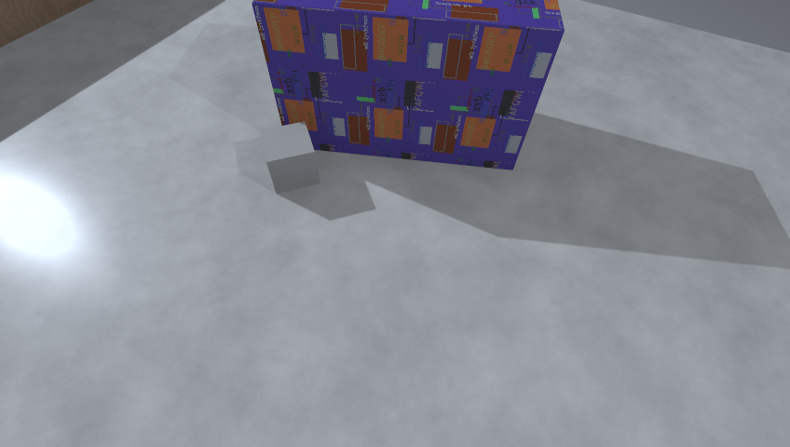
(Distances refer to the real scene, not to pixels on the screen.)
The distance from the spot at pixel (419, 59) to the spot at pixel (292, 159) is 15.3cm.
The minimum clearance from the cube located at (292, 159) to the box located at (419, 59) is 0.6cm.
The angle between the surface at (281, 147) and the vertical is 90°.
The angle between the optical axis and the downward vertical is 36°.
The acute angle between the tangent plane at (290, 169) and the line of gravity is 0°.
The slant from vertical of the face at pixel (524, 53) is 0°.
